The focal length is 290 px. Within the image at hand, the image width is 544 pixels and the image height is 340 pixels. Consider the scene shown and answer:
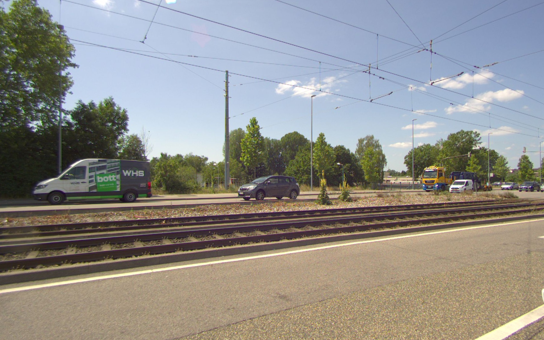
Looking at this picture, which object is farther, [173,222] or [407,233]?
[173,222]

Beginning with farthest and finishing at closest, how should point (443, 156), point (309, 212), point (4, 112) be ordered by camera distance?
point (443, 156)
point (4, 112)
point (309, 212)

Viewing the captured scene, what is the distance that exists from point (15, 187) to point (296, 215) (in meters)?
20.3

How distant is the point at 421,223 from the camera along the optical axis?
33.6 ft

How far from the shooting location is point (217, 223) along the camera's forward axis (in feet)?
29.7

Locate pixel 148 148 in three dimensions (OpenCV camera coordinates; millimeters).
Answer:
(-10742, -1793, 25565)

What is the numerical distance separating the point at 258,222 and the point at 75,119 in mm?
20535

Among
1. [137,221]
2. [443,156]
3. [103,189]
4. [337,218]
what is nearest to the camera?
[137,221]

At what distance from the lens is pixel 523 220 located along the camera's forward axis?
10.1 metres

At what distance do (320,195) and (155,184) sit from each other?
34.2 feet

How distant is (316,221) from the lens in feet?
33.7

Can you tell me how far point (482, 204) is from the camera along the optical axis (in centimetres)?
1792

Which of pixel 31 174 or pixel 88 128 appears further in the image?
pixel 88 128

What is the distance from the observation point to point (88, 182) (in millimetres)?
16615

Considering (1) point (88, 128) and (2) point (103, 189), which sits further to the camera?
(1) point (88, 128)

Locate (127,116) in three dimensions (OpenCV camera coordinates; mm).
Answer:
(-11832, -4187, 24044)

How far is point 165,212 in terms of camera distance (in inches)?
462

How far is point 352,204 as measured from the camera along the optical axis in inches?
659

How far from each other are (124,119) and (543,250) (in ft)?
85.2

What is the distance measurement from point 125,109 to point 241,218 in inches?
749

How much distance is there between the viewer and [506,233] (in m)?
7.80

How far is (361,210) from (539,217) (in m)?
6.33

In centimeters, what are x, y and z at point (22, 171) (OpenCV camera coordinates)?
(-1740, 12, 2047)
